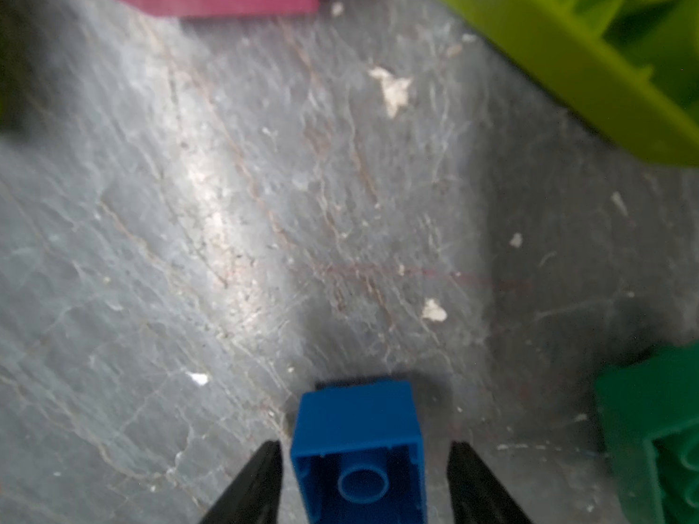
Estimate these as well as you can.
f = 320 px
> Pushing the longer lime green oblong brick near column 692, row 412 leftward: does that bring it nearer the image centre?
yes
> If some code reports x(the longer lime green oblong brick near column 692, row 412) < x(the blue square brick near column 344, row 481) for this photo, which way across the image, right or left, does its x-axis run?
left
